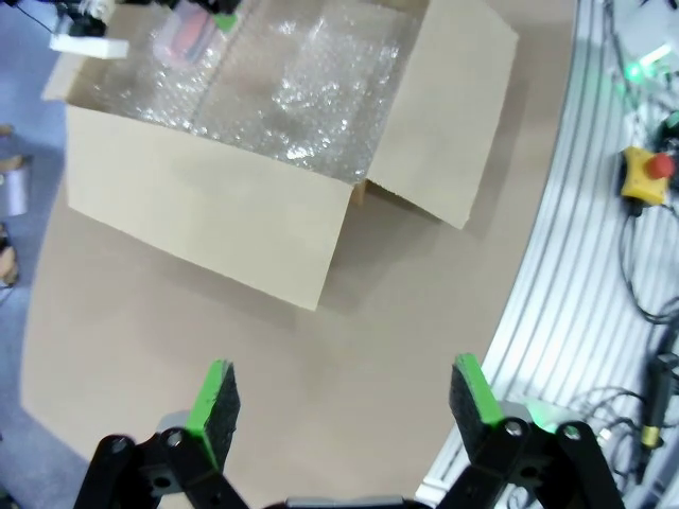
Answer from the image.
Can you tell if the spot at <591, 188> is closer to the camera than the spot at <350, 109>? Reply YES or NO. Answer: NO.
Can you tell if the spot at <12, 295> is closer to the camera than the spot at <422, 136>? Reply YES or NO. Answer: NO.
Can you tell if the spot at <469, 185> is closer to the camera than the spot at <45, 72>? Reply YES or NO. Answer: YES.
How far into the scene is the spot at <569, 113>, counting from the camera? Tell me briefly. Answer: The camera depth at the spot at <569, 113> is 535 millimetres.
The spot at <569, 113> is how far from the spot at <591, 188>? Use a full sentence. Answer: distance from the spot at <591, 188> to the spot at <569, 113> is roughly 131 millimetres
